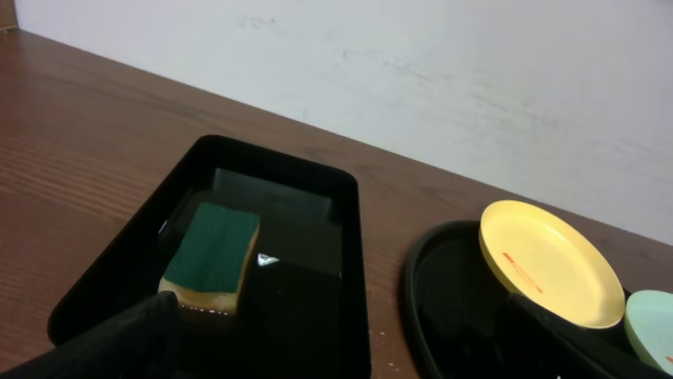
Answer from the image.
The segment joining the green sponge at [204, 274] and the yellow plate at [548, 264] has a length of 415 millimeters.
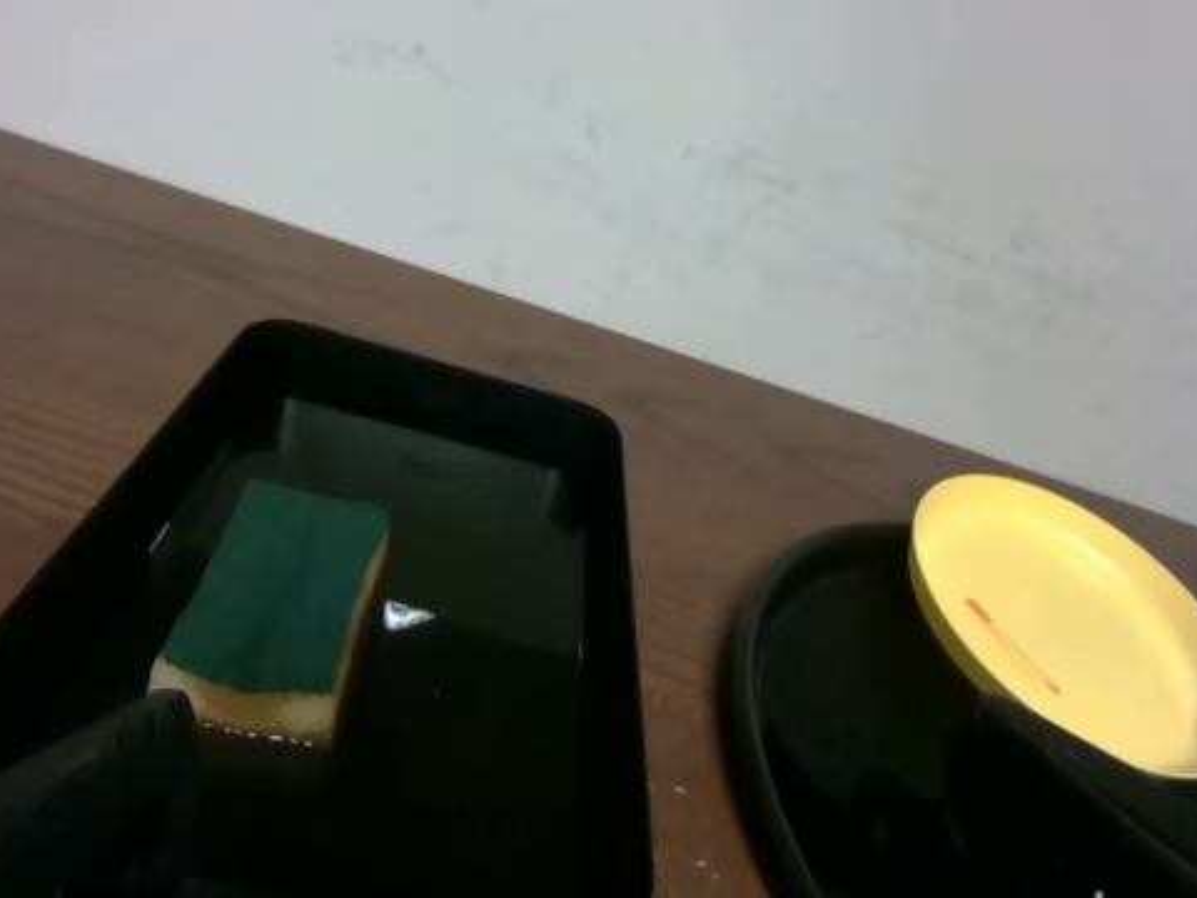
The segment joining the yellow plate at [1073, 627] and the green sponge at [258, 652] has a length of 415 millimeters.
